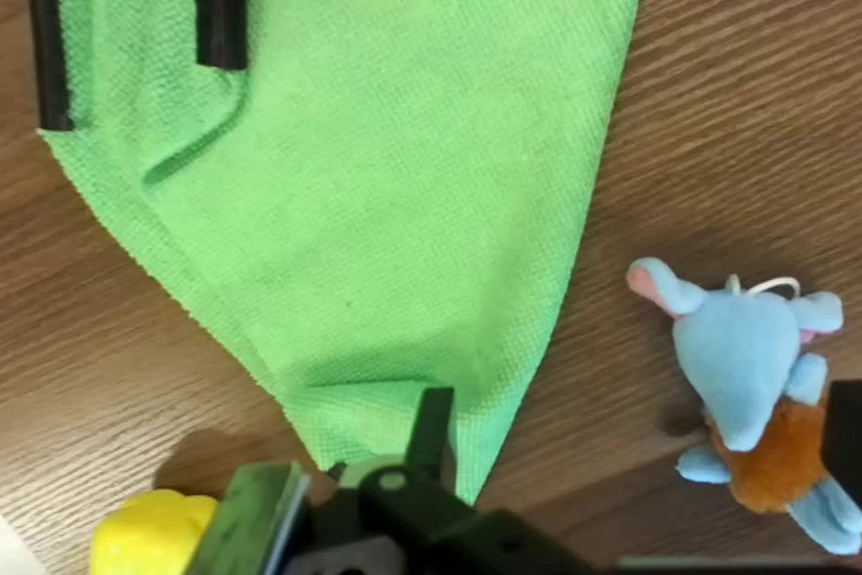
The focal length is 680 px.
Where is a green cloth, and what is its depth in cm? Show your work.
Pixel: (340, 188)
Endpoints: (79, 191), (575, 253)
Size in pixels = √((575 − 79)² + (253 − 191)²) = 500 px
Physical size ≈ 15.5 cm
Distance = focal length × physical size ÷ size in pixels = 680 × 15.5 ÷ 500 = 21.1 cm
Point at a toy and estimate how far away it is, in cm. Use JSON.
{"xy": [740, 327], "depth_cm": 20.5}
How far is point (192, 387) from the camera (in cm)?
24.2
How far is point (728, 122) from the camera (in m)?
0.210
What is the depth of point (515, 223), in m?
0.215
